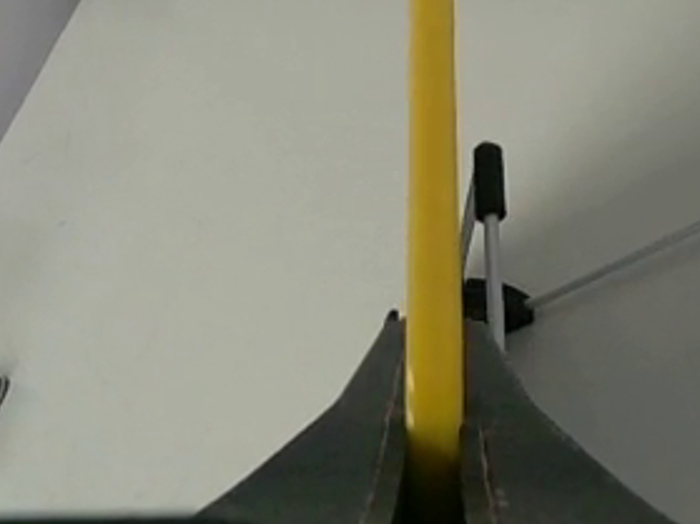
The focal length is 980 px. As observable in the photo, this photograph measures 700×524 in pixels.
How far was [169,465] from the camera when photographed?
1.884ft

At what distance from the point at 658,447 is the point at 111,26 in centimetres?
75.9

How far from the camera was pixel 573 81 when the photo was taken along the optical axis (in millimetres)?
462

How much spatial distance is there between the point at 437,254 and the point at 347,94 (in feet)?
1.660

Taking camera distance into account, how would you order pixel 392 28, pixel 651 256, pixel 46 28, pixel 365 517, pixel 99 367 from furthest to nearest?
pixel 46 28
pixel 99 367
pixel 392 28
pixel 651 256
pixel 365 517

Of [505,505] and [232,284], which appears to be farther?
[232,284]

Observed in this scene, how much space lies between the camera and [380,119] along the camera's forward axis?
0.568 m

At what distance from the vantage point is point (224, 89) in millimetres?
729

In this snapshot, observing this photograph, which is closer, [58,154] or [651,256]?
[651,256]

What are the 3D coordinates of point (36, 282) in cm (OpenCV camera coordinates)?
(-25.5, 1.6, 83.2)

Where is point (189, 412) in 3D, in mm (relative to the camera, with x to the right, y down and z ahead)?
(-92, 87, 582)

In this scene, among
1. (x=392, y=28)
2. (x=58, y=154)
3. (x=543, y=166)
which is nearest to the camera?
(x=543, y=166)

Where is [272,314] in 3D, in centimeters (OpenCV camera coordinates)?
(-4.3, 2.9, 56.4)

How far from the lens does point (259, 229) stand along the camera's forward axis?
61.1cm

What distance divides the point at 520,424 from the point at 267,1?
68.3 cm

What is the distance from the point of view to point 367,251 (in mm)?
523

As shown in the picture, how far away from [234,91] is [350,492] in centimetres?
65.4

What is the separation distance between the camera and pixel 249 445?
0.529 m

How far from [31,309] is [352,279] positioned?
0.385 meters

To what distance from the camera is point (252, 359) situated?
1.834 ft

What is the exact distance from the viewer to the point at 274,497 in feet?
0.276

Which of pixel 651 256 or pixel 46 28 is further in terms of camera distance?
pixel 46 28

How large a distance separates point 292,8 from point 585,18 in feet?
0.943
